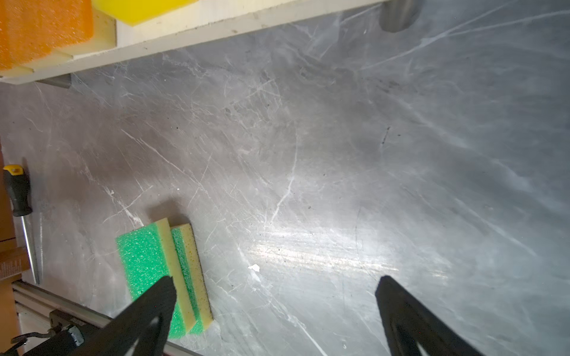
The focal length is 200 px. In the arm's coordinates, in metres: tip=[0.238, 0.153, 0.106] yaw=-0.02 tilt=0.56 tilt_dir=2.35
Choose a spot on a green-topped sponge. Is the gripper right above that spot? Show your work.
Green-topped sponge: at (183, 235)
Spot straight below the gripper: (319, 222)
Offset right in the picture ~ -0.153 m
Offset up in the picture ~ -0.030 m
Picture right, in the arm's axes = (cos(yaw), sin(yaw)) = (cos(-0.02), sin(-0.02)) = (1.000, -0.020)
Picture up, in the arm's axes = (-sin(yaw), cos(yaw)) = (0.020, 1.000)
Move = offset right * picture right + offset up * picture up = -0.153 * (1.000, -0.020) + (-0.030) * (0.020, 1.000) = (-0.154, -0.027) m
New position = tip + move = (0.238, 0.153) + (-0.154, -0.027) = (0.084, 0.126) m
Length of the move = sqrt((-0.154)**2 + (-0.027)**2) = 0.156 m
Lined up (within 0.02 m)? 0.156 >= 0.02, so no
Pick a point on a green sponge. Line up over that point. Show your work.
Green sponge: at (147, 251)
Spot straight below the gripper: (319, 222)
Offset right in the picture ~ -0.174 m
Offset up in the picture ~ -0.039 m
Picture right, in the arm's axes = (cos(yaw), sin(yaw)) = (cos(-0.02), sin(-0.02)) = (1.000, -0.020)
Picture up, in the arm's axes = (-sin(yaw), cos(yaw)) = (0.020, 1.000)
Move = offset right * picture right + offset up * picture up = -0.174 * (1.000, -0.020) + (-0.039) * (0.020, 1.000) = (-0.175, -0.036) m
New position = tip + move = (0.238, 0.153) + (-0.175, -0.036) = (0.063, 0.117) m
Length of the move = sqrt((-0.175)**2 + (-0.036)**2) = 0.179 m
Lined up to begin with (within 0.02 m)? 0.179 >= 0.02, so no
